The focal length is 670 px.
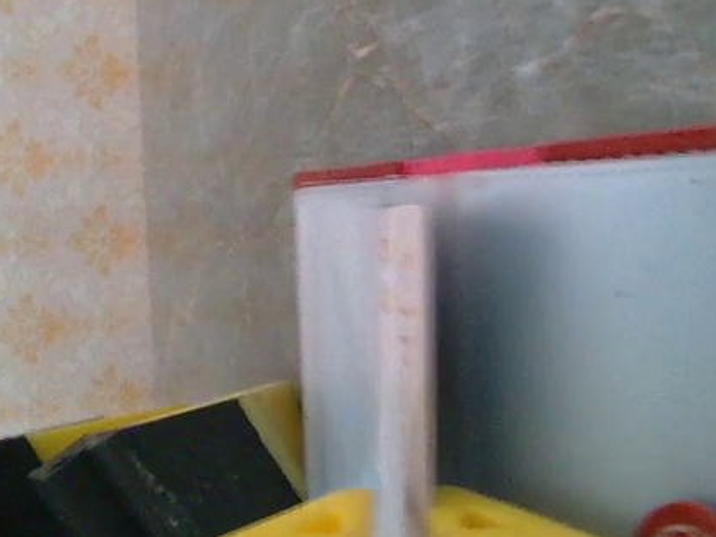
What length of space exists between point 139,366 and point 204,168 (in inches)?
13.54

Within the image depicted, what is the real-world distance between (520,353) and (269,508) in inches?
3.98

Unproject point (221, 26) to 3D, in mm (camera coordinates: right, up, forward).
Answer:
(-56, 99, 275)

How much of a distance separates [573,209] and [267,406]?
0.386 feet

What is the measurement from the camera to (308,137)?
185 millimetres

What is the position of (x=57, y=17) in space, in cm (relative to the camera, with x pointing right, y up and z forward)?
(-24.1, 20.1, 54.7)

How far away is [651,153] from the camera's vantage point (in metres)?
0.073

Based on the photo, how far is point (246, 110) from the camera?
0.244 m

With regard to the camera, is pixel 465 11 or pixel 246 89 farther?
pixel 246 89

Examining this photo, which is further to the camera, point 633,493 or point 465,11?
point 465,11

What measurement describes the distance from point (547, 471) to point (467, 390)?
0.067 feet

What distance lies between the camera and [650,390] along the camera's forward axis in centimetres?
7.2

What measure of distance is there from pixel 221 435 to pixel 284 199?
76 millimetres

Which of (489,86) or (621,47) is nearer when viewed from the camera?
(621,47)

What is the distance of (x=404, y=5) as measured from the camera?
0.130 m

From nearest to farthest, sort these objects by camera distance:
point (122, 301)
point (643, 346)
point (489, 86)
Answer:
point (643, 346), point (489, 86), point (122, 301)

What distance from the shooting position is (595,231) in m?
0.078

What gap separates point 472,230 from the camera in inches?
4.01

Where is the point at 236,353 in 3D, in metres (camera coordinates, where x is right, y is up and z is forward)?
(-0.052, -0.036, 0.290)

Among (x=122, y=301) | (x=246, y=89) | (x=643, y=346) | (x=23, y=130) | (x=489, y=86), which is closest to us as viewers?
(x=643, y=346)

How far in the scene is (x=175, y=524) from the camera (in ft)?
0.510

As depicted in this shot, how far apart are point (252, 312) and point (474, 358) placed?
16.7 centimetres

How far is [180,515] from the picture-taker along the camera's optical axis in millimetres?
157
